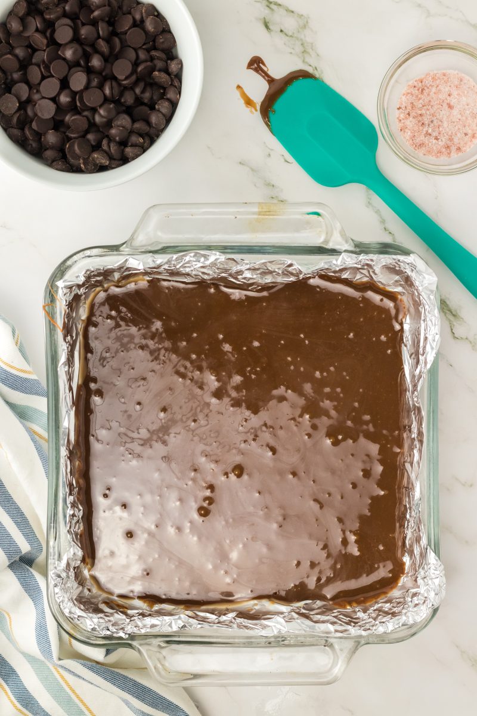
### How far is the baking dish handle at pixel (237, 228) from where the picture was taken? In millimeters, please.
approximately 505 mm

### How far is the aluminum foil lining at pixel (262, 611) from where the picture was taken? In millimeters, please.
approximately 501 mm

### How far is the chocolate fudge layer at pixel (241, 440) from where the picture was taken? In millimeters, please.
approximately 499 mm

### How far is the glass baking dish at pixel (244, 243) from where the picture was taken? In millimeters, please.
approximately 498 mm

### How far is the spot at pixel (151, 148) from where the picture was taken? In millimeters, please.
approximately 489 mm

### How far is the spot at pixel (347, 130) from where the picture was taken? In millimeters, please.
approximately 517 mm

